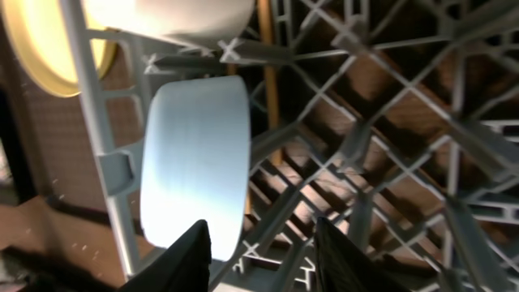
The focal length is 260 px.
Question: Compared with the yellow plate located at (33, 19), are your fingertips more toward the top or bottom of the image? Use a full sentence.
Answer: The fingertips are nearer the bottom of the image than the yellow plate located at (33, 19).

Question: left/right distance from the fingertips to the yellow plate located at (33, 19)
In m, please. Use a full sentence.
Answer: The left/right gap between the gripper fingers and the yellow plate located at (33, 19) measures 0.278 m left.

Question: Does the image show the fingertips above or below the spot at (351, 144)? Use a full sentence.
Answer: In the image, the fingertips are below the spot at (351, 144).

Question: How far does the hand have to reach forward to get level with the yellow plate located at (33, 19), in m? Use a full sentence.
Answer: Along the gripper's pointing direction, the yellow plate located at (33, 19) lies ahead of the fingertips by 0.284 m.

